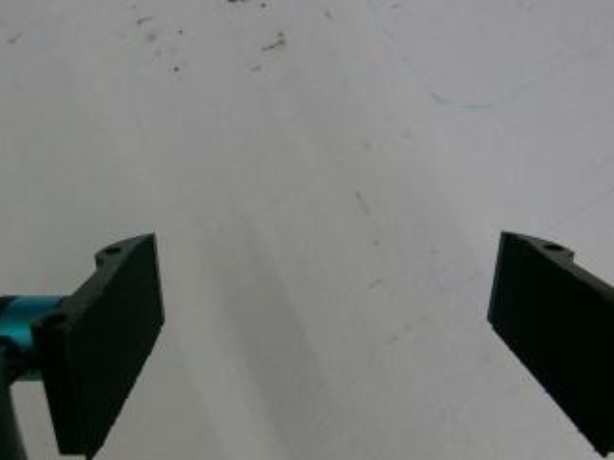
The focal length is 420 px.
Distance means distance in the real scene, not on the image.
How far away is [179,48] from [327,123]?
0.279 ft

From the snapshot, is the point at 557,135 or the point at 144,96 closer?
the point at 144,96

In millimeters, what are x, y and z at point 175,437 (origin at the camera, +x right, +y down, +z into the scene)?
(-58, 92, 179)

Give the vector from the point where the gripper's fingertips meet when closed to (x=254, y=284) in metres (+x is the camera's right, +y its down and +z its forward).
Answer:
(-0.027, 0.017, 0.083)

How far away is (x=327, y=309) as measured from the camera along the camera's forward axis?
19.8cm

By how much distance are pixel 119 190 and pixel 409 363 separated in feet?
0.526

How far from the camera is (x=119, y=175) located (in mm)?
195

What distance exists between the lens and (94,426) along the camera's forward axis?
66 millimetres

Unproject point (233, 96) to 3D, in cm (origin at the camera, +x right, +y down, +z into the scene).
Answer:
(-3.8, -6.8, 20.9)

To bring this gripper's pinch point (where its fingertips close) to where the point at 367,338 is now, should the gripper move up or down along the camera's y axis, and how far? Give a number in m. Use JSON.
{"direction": "down", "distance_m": 0.043}

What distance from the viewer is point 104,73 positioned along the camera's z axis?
0.202 m

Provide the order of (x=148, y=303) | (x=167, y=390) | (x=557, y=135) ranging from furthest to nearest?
(x=557, y=135) → (x=167, y=390) → (x=148, y=303)

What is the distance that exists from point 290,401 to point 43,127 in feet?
0.578

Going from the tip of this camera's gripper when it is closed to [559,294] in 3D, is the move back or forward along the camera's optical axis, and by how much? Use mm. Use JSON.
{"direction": "back", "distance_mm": 30}

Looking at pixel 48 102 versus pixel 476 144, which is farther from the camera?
pixel 476 144

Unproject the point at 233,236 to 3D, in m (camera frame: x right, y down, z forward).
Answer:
(-0.036, 0.003, 0.198)

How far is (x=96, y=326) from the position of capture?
0.068 m

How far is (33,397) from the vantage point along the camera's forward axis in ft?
0.569

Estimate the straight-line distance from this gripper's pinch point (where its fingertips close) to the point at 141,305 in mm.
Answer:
46

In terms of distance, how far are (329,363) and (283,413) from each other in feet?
0.100

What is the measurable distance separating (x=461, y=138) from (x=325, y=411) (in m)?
0.152

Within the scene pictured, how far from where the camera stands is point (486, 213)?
0.714ft

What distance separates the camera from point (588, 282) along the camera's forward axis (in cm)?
7.7

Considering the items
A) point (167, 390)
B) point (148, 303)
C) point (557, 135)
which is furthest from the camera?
point (557, 135)

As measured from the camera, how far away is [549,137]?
229 millimetres

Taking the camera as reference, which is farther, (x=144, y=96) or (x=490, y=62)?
(x=490, y=62)

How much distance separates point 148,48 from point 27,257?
0.118m
